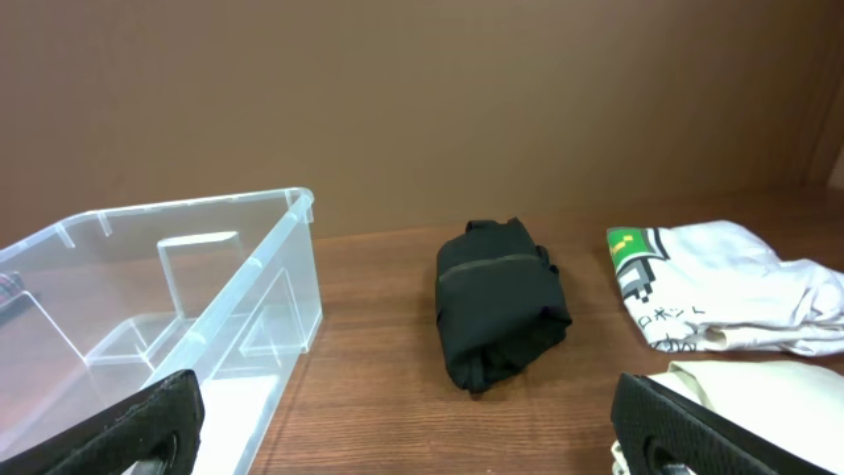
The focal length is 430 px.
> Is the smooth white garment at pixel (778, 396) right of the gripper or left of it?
right
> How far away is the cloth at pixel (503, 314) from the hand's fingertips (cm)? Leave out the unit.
23.6
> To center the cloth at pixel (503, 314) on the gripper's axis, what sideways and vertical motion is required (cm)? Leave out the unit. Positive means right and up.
6.2, -11.5
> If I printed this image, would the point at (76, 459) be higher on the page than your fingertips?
no
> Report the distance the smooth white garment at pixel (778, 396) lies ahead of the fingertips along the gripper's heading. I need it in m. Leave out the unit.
0.099
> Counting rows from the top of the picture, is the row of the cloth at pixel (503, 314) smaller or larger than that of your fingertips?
smaller
